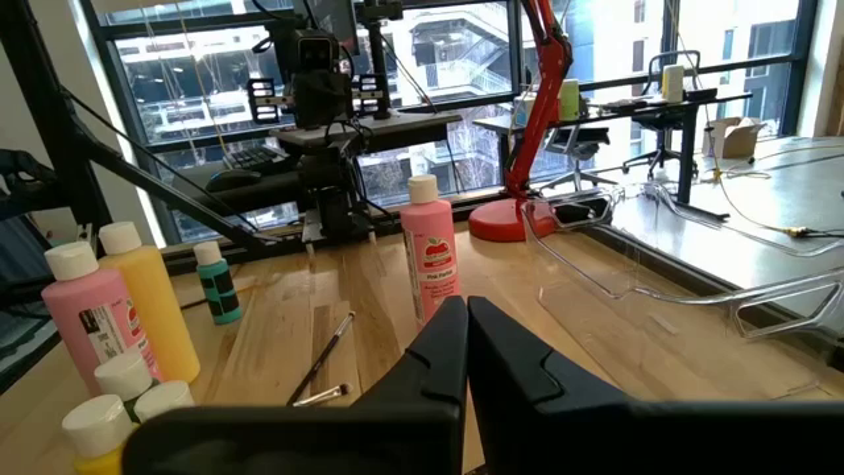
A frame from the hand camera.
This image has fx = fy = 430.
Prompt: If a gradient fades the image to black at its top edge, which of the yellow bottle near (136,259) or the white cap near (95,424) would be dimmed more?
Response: The yellow bottle

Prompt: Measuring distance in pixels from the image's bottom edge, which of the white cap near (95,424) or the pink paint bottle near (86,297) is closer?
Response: The white cap

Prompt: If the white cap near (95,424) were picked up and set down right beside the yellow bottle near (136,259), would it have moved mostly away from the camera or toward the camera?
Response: Away from the camera

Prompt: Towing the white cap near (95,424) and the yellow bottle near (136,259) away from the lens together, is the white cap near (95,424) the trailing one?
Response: Yes

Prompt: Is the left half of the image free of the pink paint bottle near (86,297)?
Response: No

